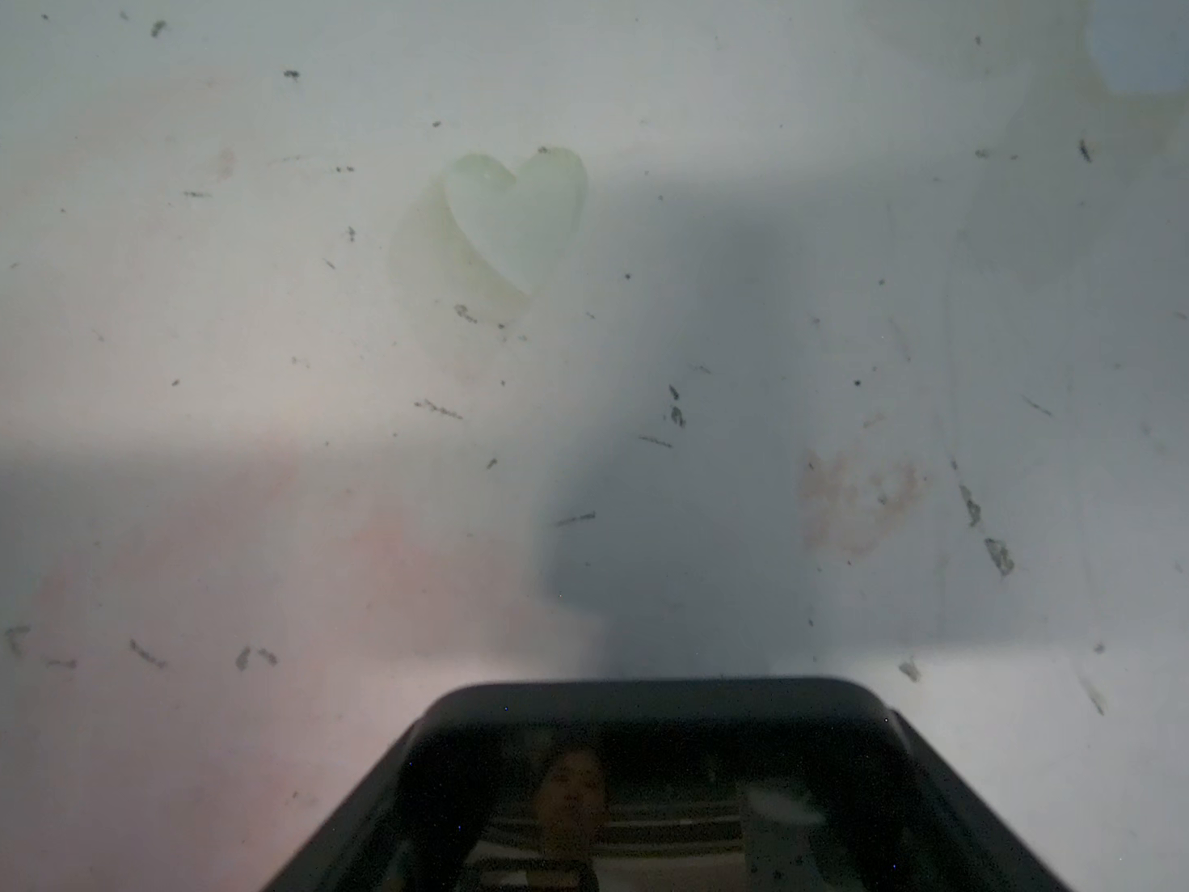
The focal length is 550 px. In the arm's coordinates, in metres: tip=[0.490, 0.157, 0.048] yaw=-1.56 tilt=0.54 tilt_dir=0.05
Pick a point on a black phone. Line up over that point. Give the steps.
Black phone: pixel (783, 788)
Where the gripper would land: (645, 677)
Gap right in the picture ≈ 0.022 m
Gap up in the picture ≈ -0.001 m
Picture right, in the arm's axes = (cos(yaw), sin(yaw)) = (cos(-1.56), sin(-1.56)) = (0.011, -1.000)
Picture up, in the arm's axes = (-sin(yaw), cos(yaw)) = (1.000, 0.011)
Move = gap right × picture right + gap up × picture up = 0.022 × (0.011, -1.000) + (-0.001) × (1.000, 0.011) = (-0.001, -0.022) m
Target = tip + move = (0.490, 0.157) + (-0.001, -0.022) = (0.489, 0.135) m
Length of the move = √((-0.001)² + (-0.022)²) = 0.022 m
Lined up to begin with (within 0.02 m)? 0.022 ≥ 0.02, so no
